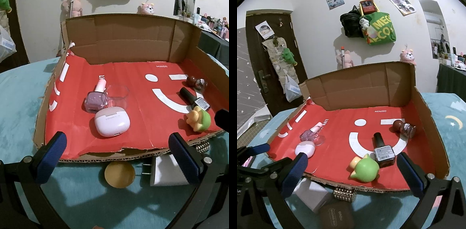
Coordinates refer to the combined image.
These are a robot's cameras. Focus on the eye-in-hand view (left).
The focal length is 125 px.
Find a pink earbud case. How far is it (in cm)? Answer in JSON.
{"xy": [112, 122], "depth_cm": 17.2}
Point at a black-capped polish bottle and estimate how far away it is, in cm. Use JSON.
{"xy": [194, 99], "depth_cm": 21.7}
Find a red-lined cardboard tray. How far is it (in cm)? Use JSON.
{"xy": [138, 134], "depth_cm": 18.3}
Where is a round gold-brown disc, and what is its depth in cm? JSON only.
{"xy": [120, 174], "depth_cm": 13.0}
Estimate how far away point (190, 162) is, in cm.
6.7
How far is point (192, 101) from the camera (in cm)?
21.9
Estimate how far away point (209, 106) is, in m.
0.199
